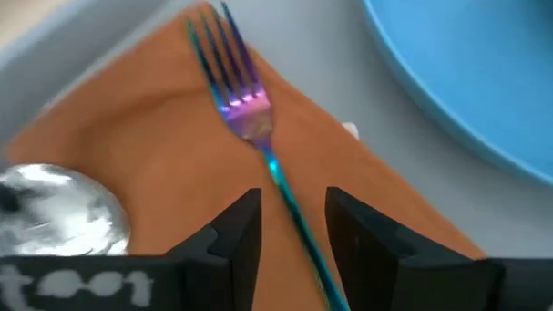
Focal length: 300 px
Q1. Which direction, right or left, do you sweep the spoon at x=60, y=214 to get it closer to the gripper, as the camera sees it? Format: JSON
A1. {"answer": "right"}

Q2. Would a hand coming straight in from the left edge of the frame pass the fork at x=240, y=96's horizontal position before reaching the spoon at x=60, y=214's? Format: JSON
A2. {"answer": "no"}

